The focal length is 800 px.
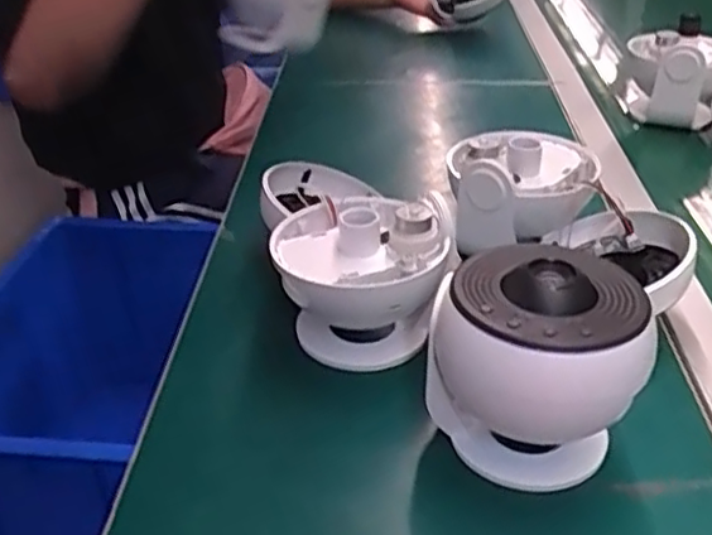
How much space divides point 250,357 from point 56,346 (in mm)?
649

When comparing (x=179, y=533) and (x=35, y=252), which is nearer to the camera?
(x=179, y=533)

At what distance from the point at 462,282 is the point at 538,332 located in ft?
0.19

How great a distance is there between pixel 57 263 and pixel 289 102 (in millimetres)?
380

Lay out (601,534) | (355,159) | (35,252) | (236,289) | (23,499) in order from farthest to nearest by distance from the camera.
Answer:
(35,252), (355,159), (23,499), (236,289), (601,534)

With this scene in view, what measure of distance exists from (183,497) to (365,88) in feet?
2.01

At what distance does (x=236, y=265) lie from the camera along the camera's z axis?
650mm

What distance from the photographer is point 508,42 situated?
1.21 metres

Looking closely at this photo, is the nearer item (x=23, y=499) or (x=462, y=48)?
(x=23, y=499)

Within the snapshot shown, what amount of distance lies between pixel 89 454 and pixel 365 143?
445mm

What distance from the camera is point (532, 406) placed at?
41.7 centimetres

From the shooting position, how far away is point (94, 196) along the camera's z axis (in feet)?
3.55

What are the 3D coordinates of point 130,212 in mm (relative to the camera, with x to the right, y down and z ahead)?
(-309, -75, 1100)

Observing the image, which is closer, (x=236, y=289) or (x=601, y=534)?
(x=601, y=534)

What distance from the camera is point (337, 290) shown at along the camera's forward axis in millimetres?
487

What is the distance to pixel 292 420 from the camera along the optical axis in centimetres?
51.4

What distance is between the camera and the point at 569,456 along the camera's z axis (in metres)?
0.47

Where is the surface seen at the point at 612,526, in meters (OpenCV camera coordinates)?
(0.139, 0.140, 0.432)

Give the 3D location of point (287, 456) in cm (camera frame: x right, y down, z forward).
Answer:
(-4.2, 11.5, 48.6)

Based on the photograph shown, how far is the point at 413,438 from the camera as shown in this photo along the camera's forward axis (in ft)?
1.60

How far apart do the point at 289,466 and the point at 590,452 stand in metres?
0.18

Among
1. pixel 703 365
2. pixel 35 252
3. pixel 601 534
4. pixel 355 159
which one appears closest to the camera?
pixel 601 534

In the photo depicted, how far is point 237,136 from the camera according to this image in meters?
1.17
